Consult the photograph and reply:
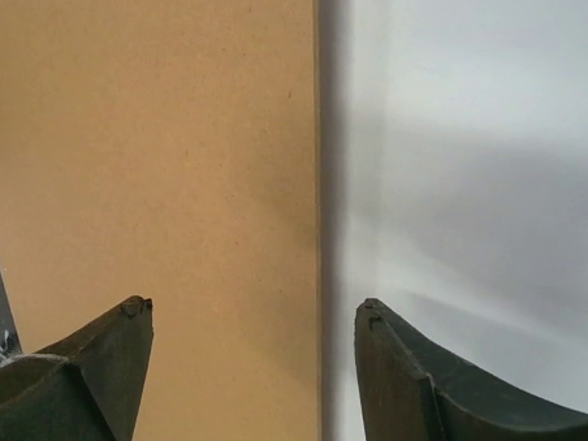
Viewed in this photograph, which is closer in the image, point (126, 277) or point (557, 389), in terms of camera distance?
point (557, 389)

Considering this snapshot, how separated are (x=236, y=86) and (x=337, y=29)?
39mm

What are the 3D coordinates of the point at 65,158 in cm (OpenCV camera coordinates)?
(-11.2, -3.0, 27.3)

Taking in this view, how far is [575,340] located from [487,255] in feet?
0.112

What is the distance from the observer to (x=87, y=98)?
0.799 ft

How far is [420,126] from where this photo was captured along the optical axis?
0.556ft

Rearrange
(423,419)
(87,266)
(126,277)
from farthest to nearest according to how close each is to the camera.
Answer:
1. (87,266)
2. (126,277)
3. (423,419)

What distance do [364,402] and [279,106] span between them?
0.326 feet

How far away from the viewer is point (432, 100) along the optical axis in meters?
0.164

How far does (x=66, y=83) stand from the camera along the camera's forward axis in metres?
0.252

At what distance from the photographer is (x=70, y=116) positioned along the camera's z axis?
0.258 m

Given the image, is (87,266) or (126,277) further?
(87,266)

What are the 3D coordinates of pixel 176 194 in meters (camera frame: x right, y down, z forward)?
(-0.048, -0.010, 0.227)

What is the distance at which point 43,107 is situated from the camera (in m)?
0.272

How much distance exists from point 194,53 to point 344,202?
0.073 meters

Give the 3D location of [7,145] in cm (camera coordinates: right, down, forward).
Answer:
(-16.0, -4.2, 31.1)

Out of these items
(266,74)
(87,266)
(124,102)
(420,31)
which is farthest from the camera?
(87,266)

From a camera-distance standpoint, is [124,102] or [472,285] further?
[124,102]

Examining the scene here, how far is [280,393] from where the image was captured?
232 mm

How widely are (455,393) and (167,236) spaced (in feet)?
0.586

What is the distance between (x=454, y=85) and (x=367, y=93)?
2.8cm

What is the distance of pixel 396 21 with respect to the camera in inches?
6.41

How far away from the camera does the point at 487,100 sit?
0.508ft
